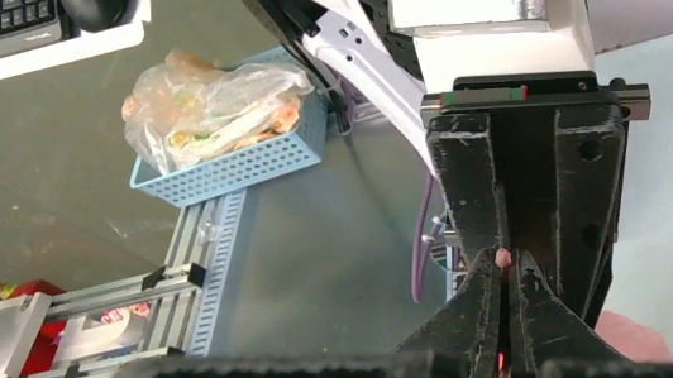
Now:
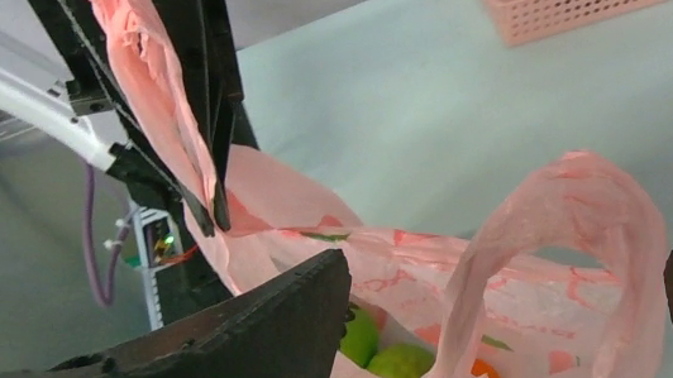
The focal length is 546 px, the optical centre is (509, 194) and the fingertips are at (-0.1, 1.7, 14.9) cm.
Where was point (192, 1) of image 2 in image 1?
[611, 172]
